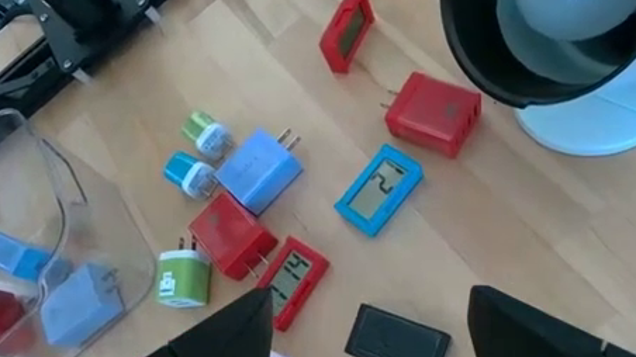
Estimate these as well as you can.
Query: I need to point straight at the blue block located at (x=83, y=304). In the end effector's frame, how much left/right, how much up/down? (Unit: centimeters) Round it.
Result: Shift 21 cm left and 13 cm down.
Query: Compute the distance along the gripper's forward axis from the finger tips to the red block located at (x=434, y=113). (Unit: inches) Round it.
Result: Approx. 10 in.
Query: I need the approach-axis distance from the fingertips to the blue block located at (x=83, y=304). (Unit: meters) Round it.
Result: Roughly 0.23 m.
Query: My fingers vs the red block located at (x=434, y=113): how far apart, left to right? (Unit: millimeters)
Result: Around 62 mm right.
